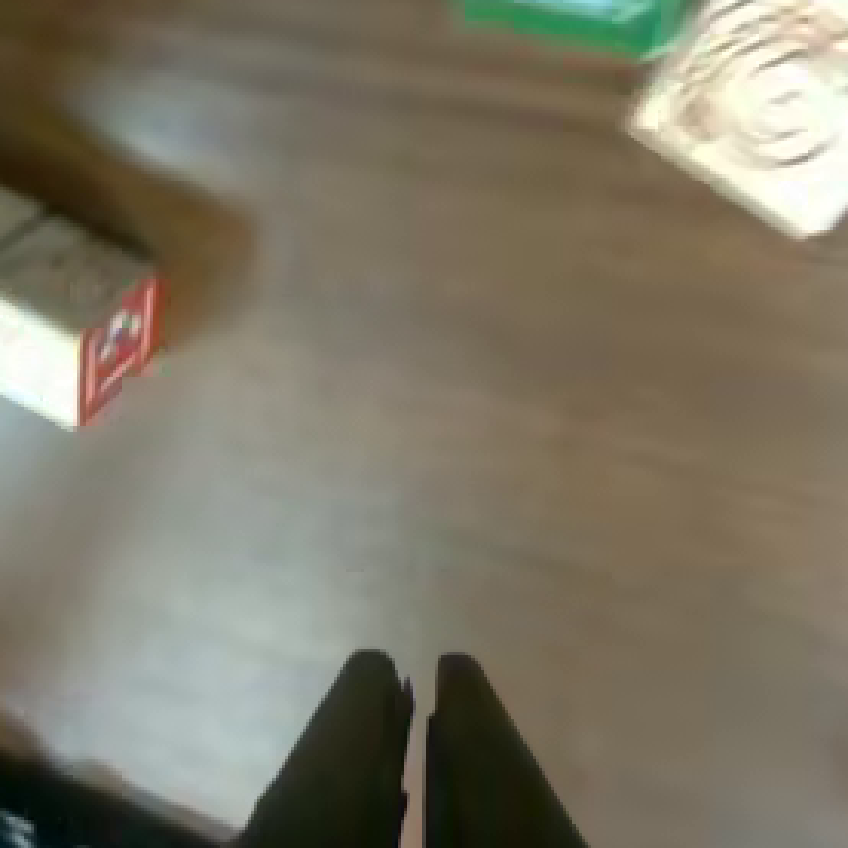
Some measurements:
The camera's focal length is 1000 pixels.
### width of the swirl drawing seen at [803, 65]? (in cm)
2.4

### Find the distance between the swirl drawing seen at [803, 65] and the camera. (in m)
0.131

